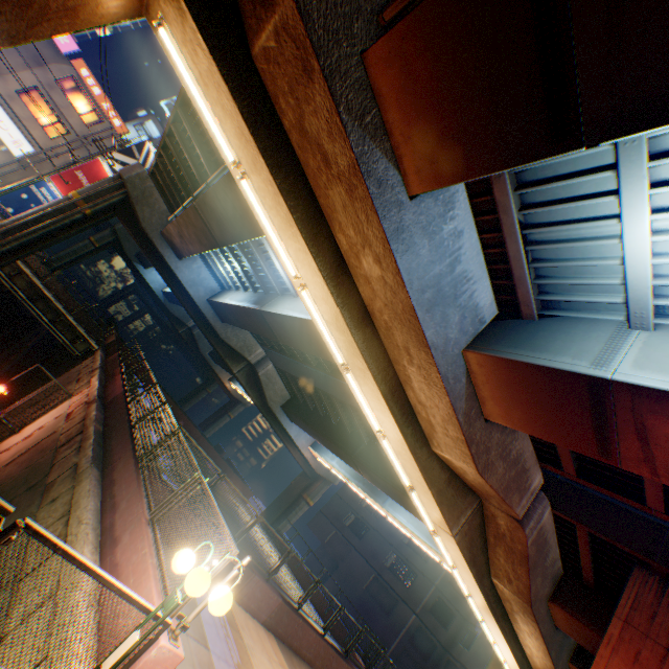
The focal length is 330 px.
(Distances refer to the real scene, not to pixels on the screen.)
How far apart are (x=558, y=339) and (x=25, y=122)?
3974 centimetres

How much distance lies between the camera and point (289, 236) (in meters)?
6.61

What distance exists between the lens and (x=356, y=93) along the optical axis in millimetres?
4820

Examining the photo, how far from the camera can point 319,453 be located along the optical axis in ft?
101

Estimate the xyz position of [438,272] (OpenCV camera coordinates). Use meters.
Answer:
(1.96, -1.17, 6.30)

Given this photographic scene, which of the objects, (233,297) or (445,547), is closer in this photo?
(445,547)

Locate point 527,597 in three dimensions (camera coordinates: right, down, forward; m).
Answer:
(6.31, 8.60, 10.95)

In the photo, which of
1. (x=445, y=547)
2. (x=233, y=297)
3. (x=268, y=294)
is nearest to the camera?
(x=445, y=547)

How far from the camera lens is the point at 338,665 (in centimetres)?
1416

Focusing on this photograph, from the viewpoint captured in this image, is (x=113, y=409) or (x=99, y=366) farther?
(x=99, y=366)

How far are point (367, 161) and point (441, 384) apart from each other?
174 inches

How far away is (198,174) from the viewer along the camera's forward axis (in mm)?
15602

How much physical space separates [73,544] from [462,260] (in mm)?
9164

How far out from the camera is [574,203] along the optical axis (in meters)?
5.30

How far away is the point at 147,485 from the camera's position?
7.58m

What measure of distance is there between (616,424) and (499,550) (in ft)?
27.2

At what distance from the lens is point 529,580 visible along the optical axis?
1065 centimetres

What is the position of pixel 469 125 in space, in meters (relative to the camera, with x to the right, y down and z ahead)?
(1.75, -2.70, 4.34)

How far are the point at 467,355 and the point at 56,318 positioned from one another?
28522 mm

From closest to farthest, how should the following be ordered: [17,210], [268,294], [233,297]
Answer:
[268,294]
[233,297]
[17,210]

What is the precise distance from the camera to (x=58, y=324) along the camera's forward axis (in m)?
24.2

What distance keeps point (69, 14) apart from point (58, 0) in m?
0.35
